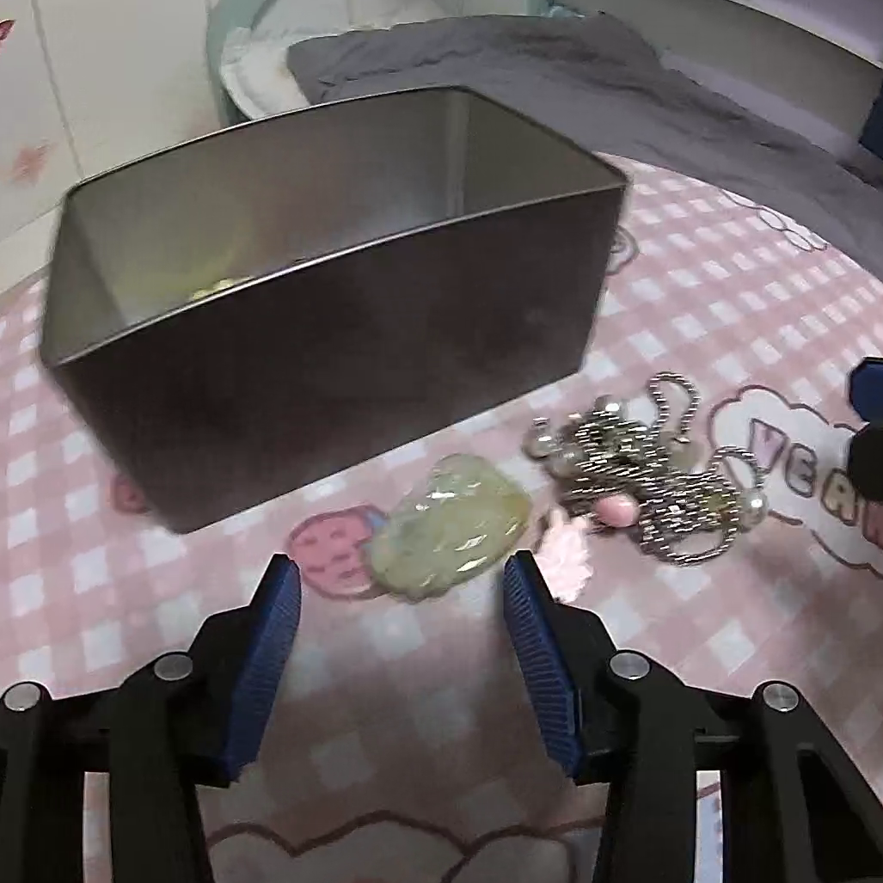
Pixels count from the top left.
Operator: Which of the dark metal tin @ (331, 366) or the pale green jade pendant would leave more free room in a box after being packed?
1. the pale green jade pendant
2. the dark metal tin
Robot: 1.
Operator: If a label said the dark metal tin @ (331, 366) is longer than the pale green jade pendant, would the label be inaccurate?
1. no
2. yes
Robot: 1.
